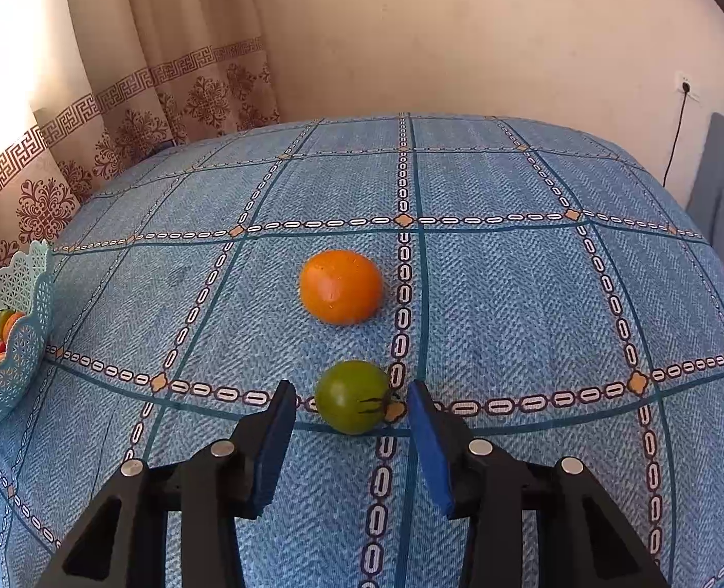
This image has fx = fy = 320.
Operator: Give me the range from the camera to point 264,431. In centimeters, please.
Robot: Around 8.1 cm.
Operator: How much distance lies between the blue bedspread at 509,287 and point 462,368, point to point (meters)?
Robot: I get 0.059 m.
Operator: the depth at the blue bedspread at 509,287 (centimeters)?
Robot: I'd estimate 16.4 cm.
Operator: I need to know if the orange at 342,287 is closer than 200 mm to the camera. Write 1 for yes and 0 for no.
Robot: 1
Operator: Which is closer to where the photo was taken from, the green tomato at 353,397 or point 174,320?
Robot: I'd say the green tomato at 353,397.
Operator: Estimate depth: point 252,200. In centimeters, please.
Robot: The camera is 25.5 cm from point 252,200.
